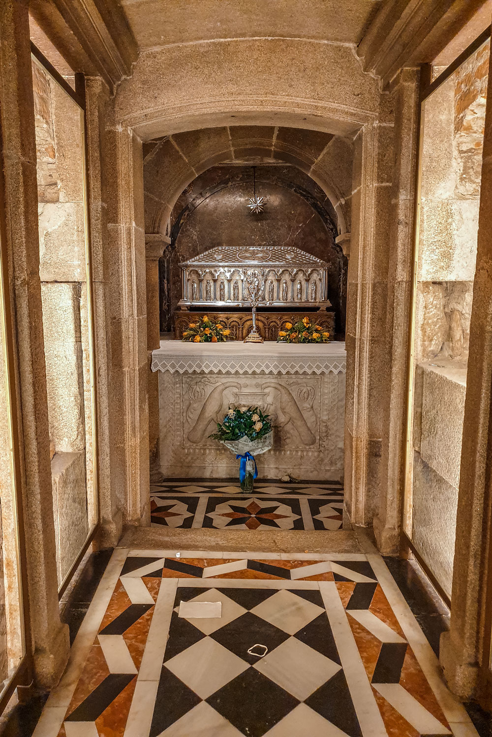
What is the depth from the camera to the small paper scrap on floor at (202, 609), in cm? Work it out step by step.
Edge pixels: (178, 609), (221, 610)
Physical span across the line of sight ≈ 20.4 cm
Span in the image = √((221 - 178)² + (610 - 609)²) = 43 px
Focal length ≈ 500 px
Depth = focal length · physical span / span in the image = 500 · 20.4 / 43 = 237.2 cm
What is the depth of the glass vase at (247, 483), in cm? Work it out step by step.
Edge pixels: (247, 471), (246, 493)
Physical span across the line of sight ≈ 21.2 cm
Span in the image = √((247 - 246)² + (493 - 471)²) = 22 px
Depth = focal length · physical span / span in the image = 500 · 21.2 / 22 = 481.8 cm
